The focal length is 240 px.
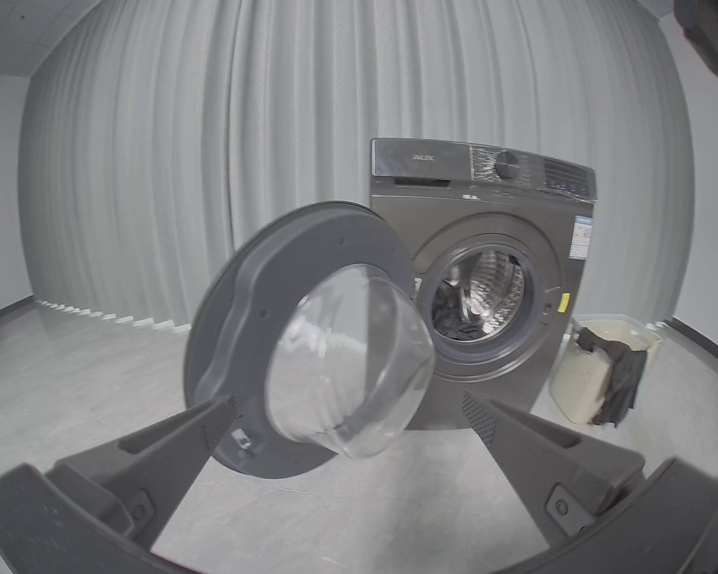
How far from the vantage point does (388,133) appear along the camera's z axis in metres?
0.895

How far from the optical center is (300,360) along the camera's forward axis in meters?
0.255

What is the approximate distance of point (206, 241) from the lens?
1013 millimetres

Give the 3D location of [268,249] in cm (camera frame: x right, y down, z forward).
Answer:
(-8.9, -3.7, 22.3)

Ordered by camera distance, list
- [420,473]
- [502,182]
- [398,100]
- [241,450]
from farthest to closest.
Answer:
[398,100] > [420,473] > [502,182] > [241,450]

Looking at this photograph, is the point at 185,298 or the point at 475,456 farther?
the point at 185,298

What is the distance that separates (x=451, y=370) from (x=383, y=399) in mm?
399

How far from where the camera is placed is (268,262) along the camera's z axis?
0.218 meters

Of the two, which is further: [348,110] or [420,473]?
[348,110]

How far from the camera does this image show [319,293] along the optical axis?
0.278 metres

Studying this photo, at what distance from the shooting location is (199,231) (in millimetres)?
997

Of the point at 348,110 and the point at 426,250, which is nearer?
the point at 426,250

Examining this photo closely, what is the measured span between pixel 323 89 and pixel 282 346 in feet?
3.567

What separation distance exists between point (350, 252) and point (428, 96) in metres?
1.021

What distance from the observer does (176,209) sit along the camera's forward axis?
37.98 inches

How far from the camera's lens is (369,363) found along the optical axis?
0.295 metres

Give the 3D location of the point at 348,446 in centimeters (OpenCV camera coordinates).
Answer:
(-1.1, 18.9, 24.9)

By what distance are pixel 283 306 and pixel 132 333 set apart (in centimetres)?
162.7

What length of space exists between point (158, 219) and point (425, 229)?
52.63 inches

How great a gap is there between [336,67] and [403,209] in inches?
34.58

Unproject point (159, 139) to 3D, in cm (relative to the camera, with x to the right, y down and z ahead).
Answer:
(-102.5, -76.3, 84.0)

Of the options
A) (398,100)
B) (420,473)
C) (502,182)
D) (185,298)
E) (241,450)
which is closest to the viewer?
(241,450)

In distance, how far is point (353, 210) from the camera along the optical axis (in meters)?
0.302
